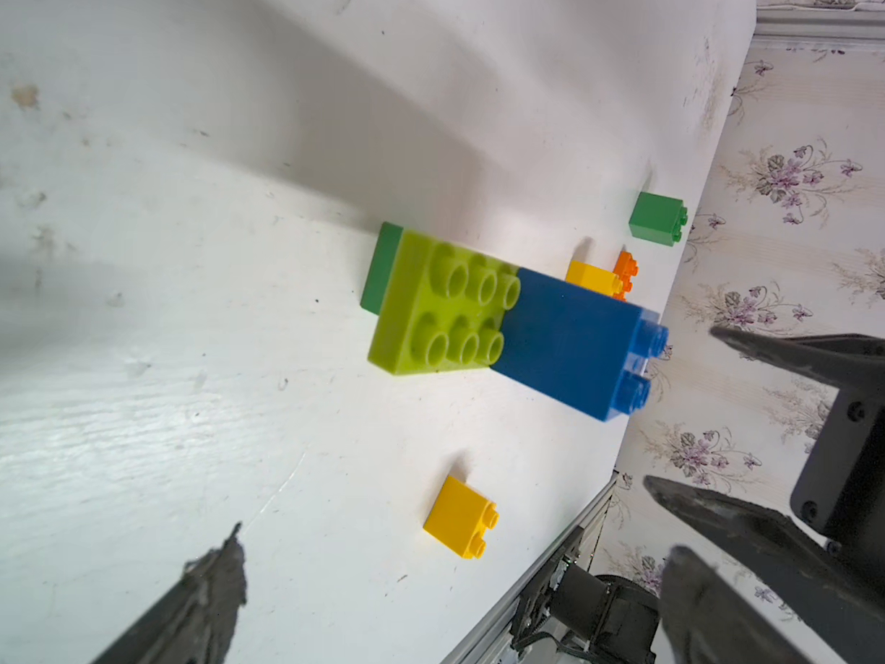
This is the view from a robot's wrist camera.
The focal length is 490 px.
* **the blue brick near (584,339) up/down from approach axis (gripper frame):** up: 1.5 cm
* **the blue brick near (584,339) L/R of the jaws:** right
* **forward gap from fingertips along the gripper's pointing direction to the green brick near (454,291):** 4.4 cm
* **the green brick near (454,291) in-plane TCP correction:** right: 0.0 cm and up: 3.6 cm
* **depth at the blue brick near (584,339):** 14.0 cm
